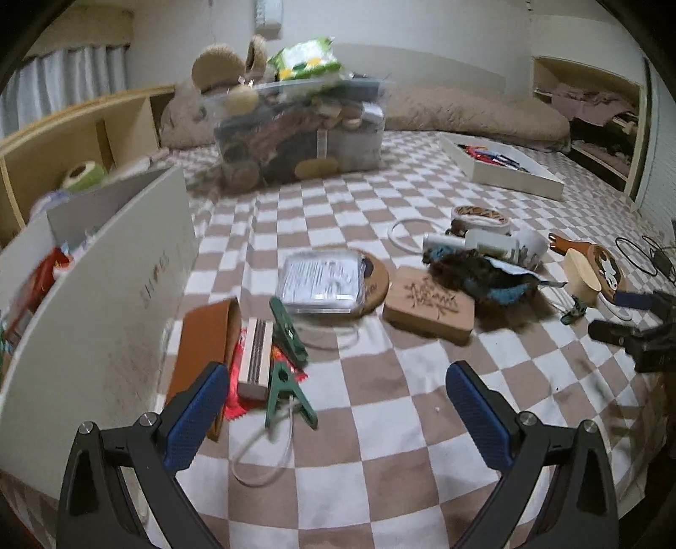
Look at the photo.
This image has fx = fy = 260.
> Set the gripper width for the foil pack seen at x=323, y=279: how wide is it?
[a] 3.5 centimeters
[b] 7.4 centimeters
[b]
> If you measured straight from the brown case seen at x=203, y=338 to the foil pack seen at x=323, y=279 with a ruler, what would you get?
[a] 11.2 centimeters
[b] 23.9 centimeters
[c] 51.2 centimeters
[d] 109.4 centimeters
[a]
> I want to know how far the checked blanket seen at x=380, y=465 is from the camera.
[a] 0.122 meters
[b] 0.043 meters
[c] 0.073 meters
[a]
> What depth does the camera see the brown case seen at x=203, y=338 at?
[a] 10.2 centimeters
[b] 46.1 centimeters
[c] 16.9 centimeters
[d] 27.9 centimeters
[c]
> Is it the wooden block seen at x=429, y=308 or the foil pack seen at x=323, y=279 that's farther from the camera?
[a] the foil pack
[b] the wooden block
[a]
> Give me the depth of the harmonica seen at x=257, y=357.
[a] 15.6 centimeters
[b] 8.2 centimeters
[a]
